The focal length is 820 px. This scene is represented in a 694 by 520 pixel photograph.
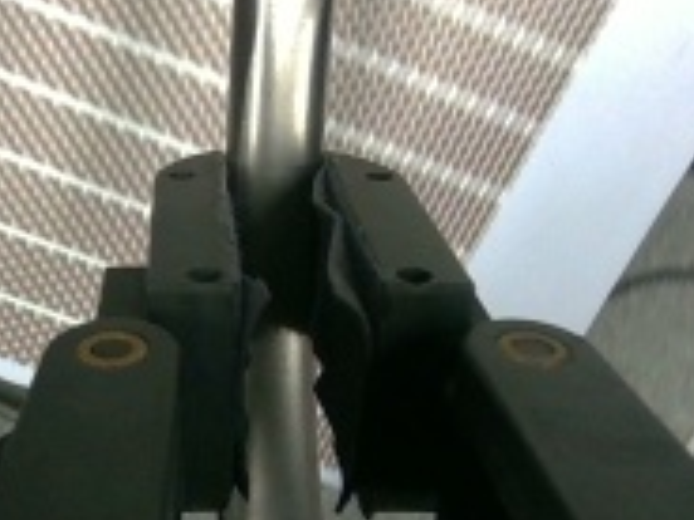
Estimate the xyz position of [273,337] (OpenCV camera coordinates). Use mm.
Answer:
(-10, 10, 105)

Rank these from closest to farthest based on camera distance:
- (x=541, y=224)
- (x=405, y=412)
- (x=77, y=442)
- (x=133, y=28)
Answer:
(x=77, y=442)
(x=405, y=412)
(x=133, y=28)
(x=541, y=224)

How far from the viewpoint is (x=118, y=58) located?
133mm

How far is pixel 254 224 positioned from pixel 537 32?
2.77 inches

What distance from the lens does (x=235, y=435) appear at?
0.286ft

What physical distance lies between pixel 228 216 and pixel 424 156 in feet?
0.209

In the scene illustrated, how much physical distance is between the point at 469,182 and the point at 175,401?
3.73 inches

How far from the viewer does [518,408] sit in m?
0.071

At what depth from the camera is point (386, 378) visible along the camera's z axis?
0.083 m

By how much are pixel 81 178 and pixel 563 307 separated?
0.094m

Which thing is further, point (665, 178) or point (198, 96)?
point (665, 178)

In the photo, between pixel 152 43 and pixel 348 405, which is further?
pixel 152 43

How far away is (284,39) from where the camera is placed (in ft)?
0.304

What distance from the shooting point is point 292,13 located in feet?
0.302

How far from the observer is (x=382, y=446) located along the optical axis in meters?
0.086

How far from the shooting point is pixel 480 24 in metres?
0.142

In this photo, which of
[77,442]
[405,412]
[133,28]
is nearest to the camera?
[77,442]

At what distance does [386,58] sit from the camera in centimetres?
14.1

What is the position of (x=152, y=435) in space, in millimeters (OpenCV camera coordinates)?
(-15, 14, 63)

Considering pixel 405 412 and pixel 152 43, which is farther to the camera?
pixel 152 43

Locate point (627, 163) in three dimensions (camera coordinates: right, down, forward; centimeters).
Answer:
(4.9, -1.7, 15.6)

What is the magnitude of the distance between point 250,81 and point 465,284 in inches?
1.35
